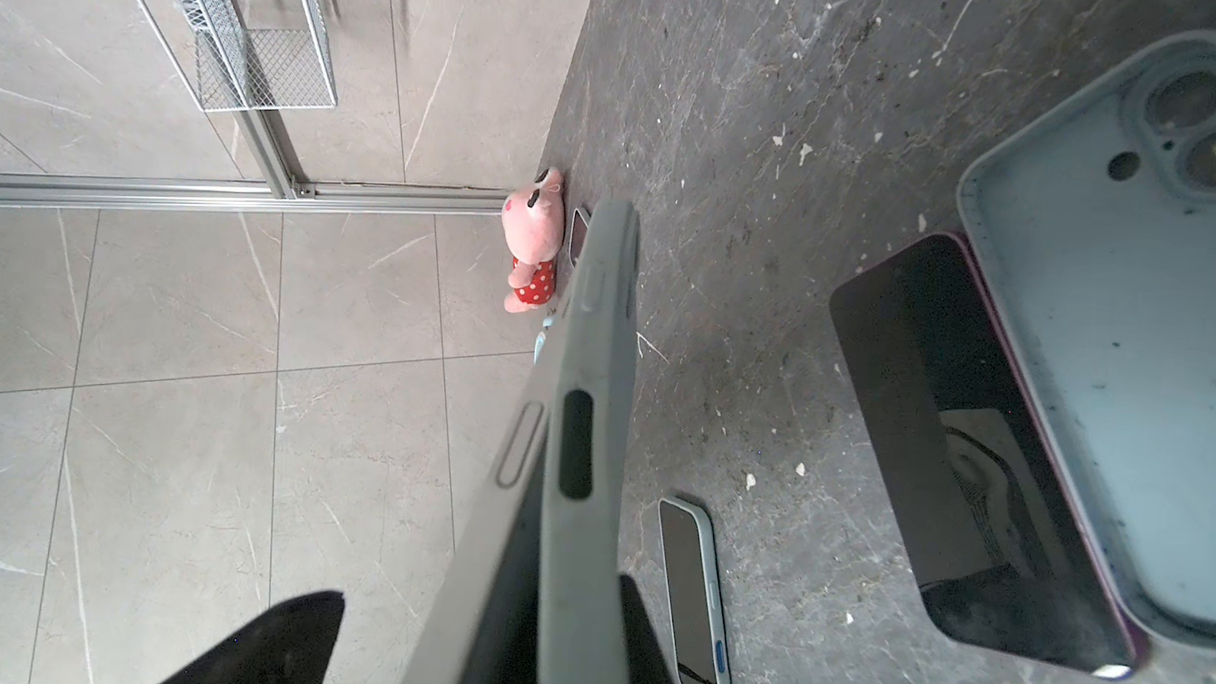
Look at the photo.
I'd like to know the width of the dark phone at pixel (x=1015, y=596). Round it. Just about 7 cm.
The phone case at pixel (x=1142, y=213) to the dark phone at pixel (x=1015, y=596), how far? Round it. Around 13 cm.
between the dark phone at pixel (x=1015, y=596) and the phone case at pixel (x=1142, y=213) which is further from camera The dark phone is deeper.
